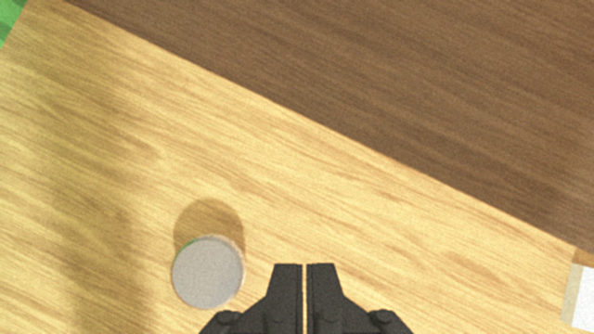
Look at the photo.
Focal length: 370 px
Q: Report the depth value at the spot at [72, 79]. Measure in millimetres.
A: 475 millimetres
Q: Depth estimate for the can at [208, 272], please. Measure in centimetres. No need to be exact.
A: 43 centimetres
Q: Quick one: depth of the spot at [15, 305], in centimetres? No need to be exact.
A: 45 centimetres
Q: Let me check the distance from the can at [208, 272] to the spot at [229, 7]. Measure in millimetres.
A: 1196 millimetres
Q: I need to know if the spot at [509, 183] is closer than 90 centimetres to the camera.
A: no
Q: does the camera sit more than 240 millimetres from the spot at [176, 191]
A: yes
